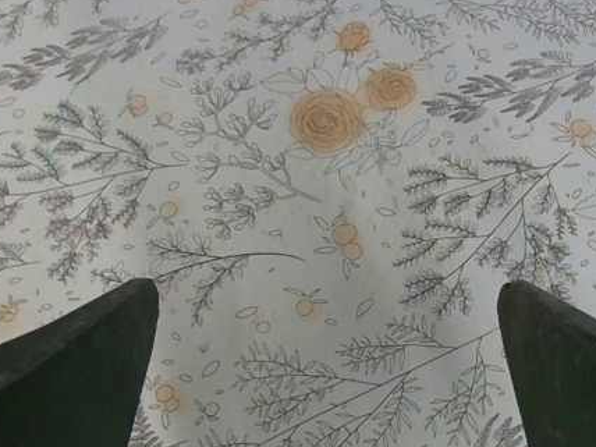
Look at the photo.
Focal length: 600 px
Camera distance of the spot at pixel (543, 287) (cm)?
Roughly 28.9 centimetres from the viewpoint.
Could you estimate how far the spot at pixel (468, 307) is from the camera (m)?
Depth: 0.290 metres.
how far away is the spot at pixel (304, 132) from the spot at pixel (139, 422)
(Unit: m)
Looks like 0.168 metres.
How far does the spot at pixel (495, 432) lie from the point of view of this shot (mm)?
271 millimetres from the camera.
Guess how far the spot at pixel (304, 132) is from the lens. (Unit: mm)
Depth: 329 millimetres.
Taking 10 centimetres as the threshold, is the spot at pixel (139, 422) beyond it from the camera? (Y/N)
Y.
